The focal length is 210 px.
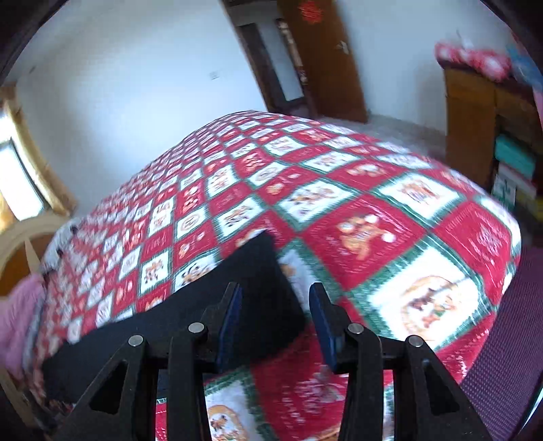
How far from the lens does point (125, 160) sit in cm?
181.9

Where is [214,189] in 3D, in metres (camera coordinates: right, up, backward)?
(-0.149, 0.109, -0.501)

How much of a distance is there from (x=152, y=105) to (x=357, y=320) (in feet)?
8.22

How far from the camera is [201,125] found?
202.1cm

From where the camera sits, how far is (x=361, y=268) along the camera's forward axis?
15.6cm

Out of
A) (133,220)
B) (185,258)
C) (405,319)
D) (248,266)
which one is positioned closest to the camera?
(405,319)

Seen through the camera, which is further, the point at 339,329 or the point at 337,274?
the point at 337,274

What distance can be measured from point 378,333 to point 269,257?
13.5 centimetres

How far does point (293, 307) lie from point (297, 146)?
1.468 feet

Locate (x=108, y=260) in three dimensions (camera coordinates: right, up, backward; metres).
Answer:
(-0.513, -0.082, -0.490)

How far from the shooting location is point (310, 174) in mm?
331

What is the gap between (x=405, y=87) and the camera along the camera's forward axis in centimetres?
123.0

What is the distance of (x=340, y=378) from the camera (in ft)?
0.35

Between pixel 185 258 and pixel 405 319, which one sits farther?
pixel 185 258

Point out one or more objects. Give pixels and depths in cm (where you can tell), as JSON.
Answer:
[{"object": "bedspread", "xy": [390, 237], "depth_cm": 16.2}, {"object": "pants", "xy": [190, 319]}, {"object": "wooden cabinet", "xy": [475, 115]}]

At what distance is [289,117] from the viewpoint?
78.5cm

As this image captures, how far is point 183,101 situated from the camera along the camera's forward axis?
1.78m

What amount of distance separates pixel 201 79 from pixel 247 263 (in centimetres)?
240.4
